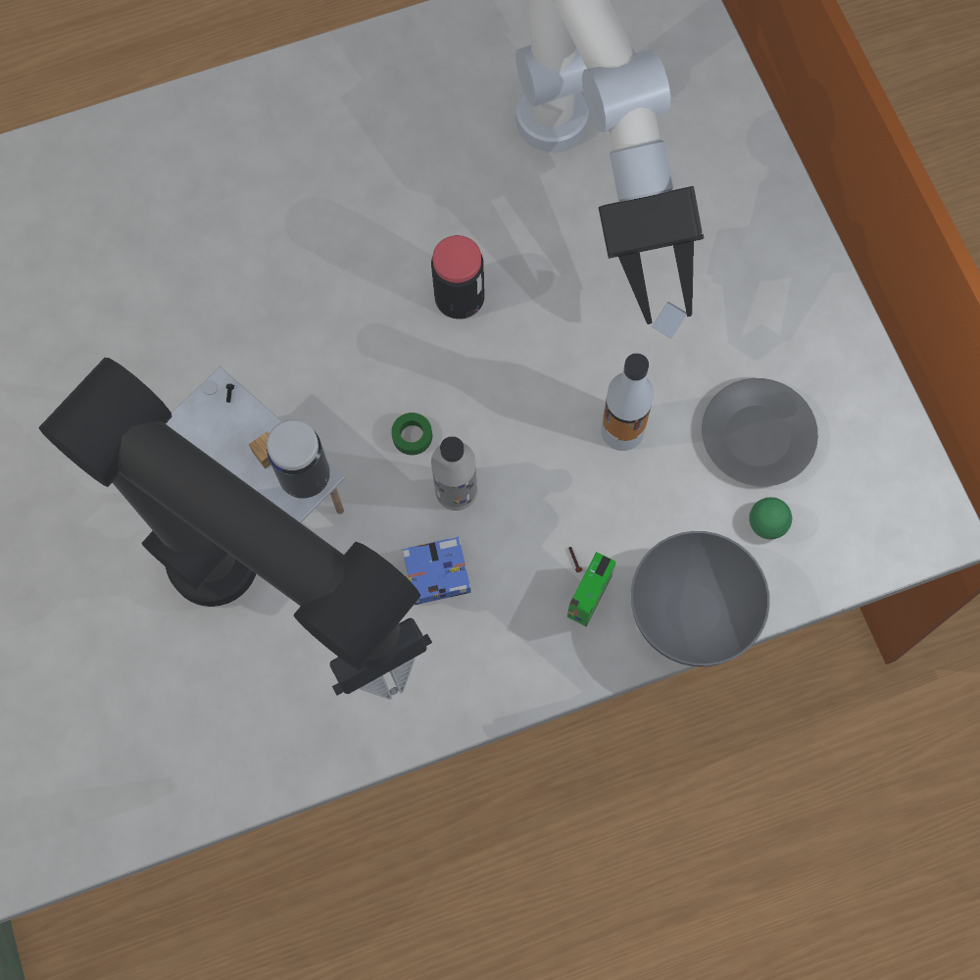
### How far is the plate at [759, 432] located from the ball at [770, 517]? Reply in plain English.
~0.5 ft

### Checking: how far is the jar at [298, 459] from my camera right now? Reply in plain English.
Around 5.6 ft.

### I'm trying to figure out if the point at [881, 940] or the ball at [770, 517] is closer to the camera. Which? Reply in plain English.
The closer one is the ball at [770, 517].

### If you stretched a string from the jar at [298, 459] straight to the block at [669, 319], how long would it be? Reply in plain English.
About 1.8 ft, straight-line.

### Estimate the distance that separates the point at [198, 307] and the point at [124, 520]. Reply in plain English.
approx 1.1 ft

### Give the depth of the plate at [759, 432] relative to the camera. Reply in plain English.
Its depth is about 6.6 ft.

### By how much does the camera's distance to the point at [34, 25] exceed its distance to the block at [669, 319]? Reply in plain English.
The gap is 4.0 ft.

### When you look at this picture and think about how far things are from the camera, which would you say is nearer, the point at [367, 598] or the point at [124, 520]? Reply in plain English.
The point at [367, 598].

